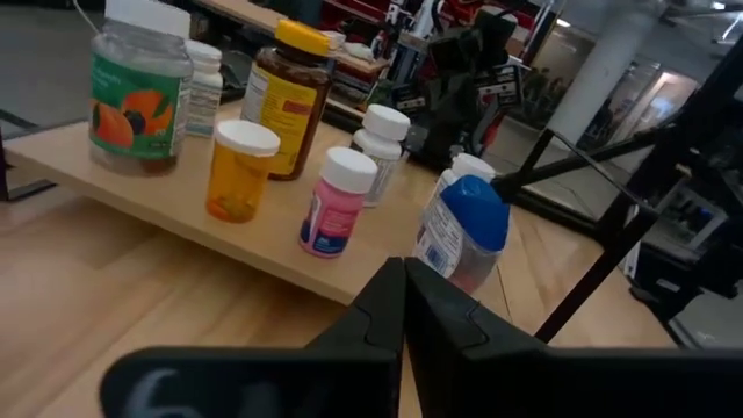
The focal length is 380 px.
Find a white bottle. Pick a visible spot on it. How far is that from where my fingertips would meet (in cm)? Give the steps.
Where the fingertips would meet: pixel (409, 278), depth: about 11.0 cm
White bottle: pixel (386, 123), depth: about 34.4 cm
Ahead = object depth - fingertip depth = 34.4 - 11.0 = 23.4 cm
Right of the fingertips: about 0.1 cm
Down from the fingertips: about -10.0 cm
Straight-line distance = sqrt(ahead^2 + right^2 + down^2) = sqrt(23.4^2 + 0.1^2 + (-10.0)^2) = 25.4 cm
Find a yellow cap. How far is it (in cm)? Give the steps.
Location: (295, 34)
Edges: (276, 27), (328, 46)
Size in the image = sqrt((328 - 276)^2 + (46 - 27)^2) = 55 px
Actual size: about 4.6 cm
Depth = focal length * actual size / size in the image = 380 * 4.6 / 55 = 31.8 cm
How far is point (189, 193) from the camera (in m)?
0.29
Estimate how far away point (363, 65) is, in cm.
217.9
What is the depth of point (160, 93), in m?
0.27
